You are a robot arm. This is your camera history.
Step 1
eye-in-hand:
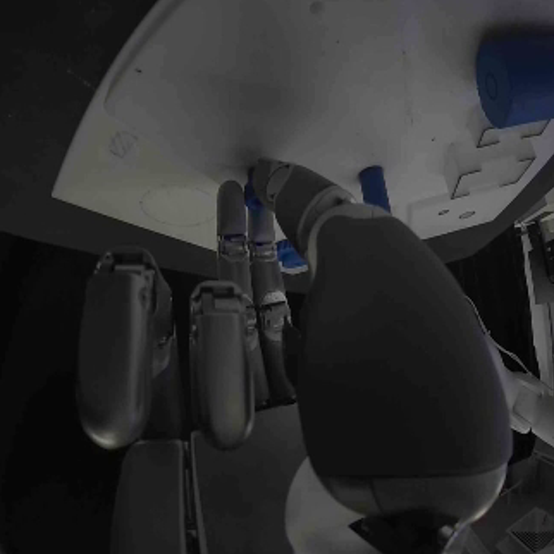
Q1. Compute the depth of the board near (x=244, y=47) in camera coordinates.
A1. ~60 mm

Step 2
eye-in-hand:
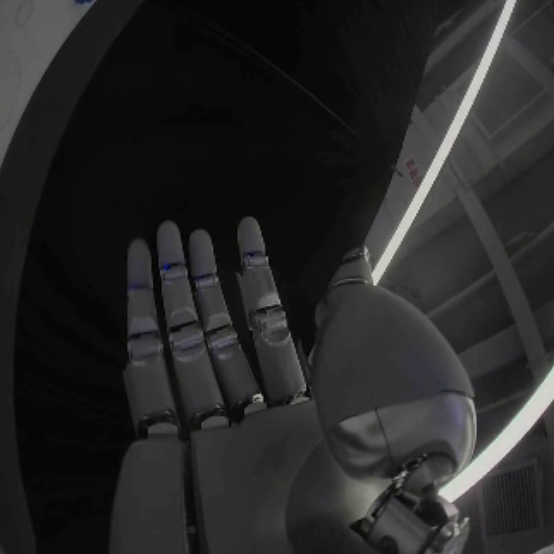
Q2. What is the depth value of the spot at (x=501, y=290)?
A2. ~1387 mm

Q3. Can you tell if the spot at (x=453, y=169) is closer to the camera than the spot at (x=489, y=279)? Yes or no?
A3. no

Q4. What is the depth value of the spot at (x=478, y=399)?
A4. ~1398 mm

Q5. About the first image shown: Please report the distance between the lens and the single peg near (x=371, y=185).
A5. ~126 mm

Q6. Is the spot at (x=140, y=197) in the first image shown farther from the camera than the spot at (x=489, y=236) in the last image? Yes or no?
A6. no

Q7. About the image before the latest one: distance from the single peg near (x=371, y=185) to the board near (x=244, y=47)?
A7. ~95 mm

